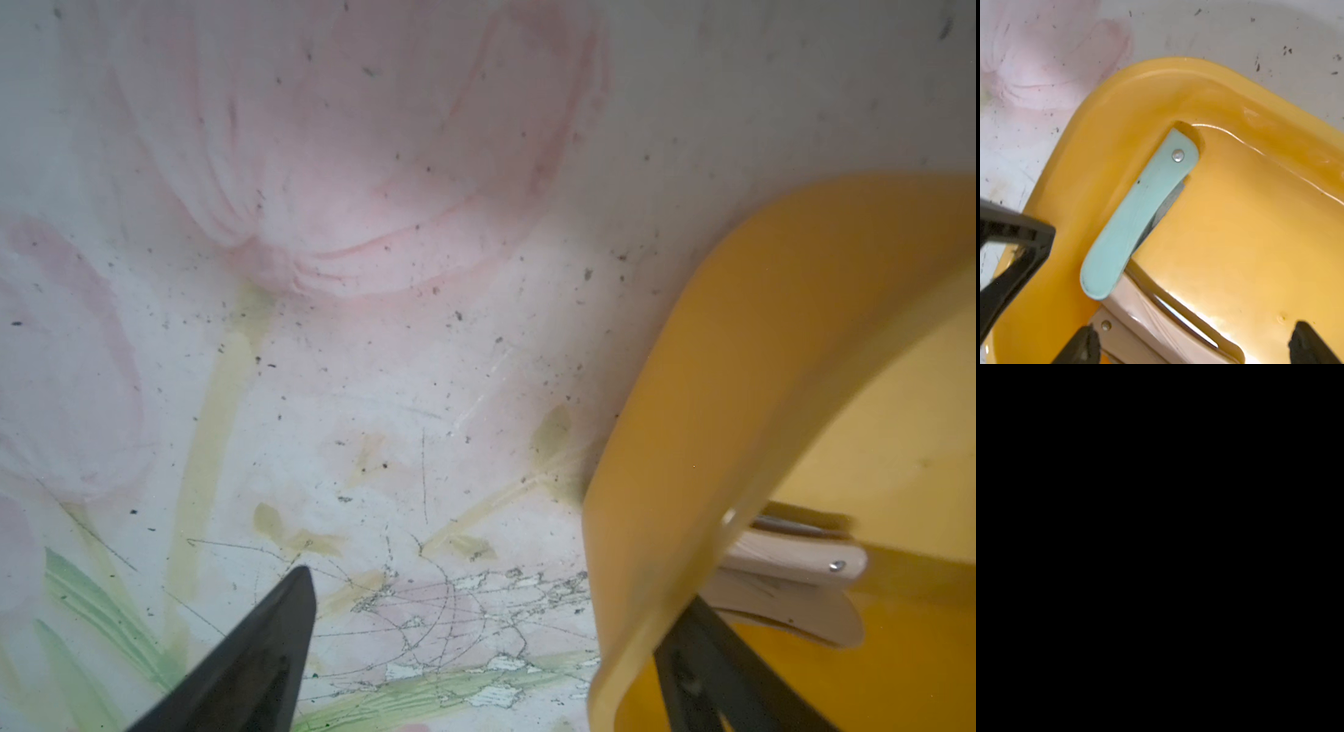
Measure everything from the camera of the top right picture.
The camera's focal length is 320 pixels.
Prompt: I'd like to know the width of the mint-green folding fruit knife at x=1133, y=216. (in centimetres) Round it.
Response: The real-world width of the mint-green folding fruit knife at x=1133, y=216 is close to 2 centimetres.

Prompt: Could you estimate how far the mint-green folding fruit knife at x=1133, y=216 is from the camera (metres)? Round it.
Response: Measured from the camera, the mint-green folding fruit knife at x=1133, y=216 is 0.18 metres away.

